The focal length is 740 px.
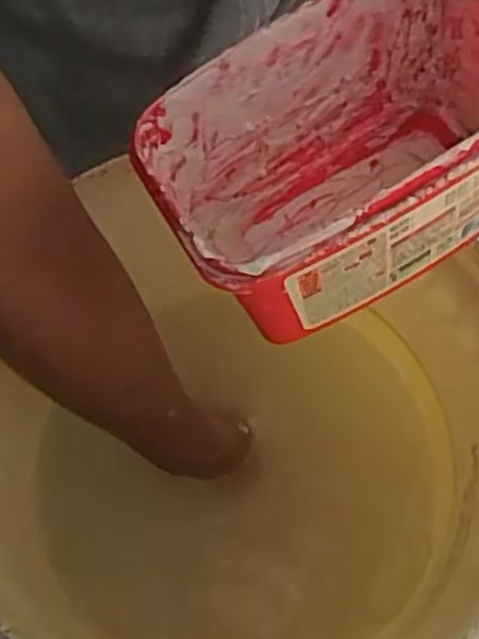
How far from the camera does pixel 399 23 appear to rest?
0.327 meters

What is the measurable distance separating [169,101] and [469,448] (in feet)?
0.933

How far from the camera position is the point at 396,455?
1.686ft

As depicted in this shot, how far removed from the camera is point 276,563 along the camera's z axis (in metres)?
0.486

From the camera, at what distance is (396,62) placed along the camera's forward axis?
34.5 centimetres

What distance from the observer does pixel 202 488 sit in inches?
20.46

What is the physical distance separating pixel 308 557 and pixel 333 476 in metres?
0.056

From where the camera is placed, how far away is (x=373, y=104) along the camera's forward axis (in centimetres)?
36.0

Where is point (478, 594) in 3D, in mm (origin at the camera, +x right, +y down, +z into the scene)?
(110, 127, 352)

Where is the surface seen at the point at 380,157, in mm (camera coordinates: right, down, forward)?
(67, -77, 357)

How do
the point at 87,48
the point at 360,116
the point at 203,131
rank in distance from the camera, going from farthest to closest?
the point at 87,48, the point at 360,116, the point at 203,131

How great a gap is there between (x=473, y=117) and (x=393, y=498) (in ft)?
0.865

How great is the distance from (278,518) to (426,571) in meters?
0.100

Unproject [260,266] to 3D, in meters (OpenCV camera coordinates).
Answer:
(0.007, -0.018, 0.256)

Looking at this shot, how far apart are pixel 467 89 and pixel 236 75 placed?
0.366 ft

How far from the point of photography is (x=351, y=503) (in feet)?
1.656

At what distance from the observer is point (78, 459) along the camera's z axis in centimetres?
51.9

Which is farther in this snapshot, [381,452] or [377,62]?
[381,452]

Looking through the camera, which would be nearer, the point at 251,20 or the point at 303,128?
the point at 303,128

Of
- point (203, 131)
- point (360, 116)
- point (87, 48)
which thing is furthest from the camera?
point (87, 48)

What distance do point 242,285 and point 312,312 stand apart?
0.059m

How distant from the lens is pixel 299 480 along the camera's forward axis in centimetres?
50.6

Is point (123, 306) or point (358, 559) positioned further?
point (358, 559)
